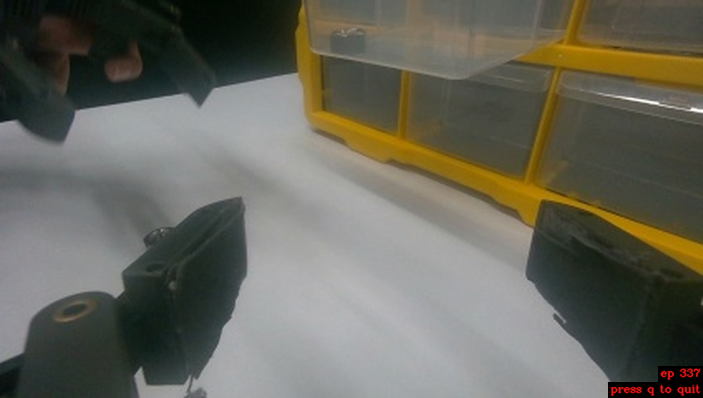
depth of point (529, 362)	16.5 centimetres
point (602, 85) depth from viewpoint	20.8 centimetres
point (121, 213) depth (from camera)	28.7 centimetres
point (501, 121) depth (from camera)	26.3 centimetres
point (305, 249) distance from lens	24.1 centimetres
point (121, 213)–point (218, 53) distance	39.0 centimetres
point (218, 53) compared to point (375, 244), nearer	point (375, 244)
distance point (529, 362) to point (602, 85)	16.1 centimetres
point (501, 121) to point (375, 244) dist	12.9 centimetres
